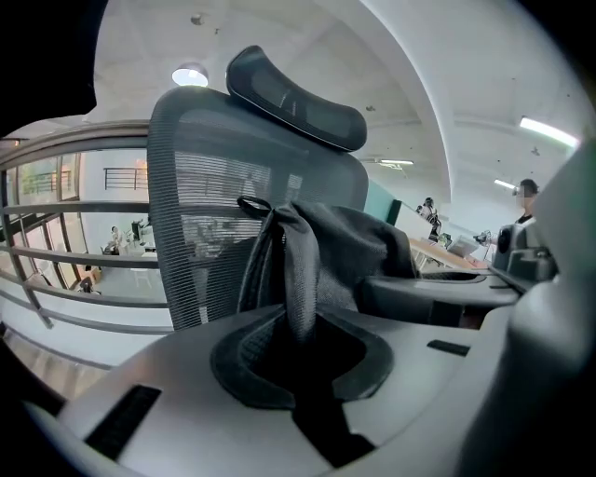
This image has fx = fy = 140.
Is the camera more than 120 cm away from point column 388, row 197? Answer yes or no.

No

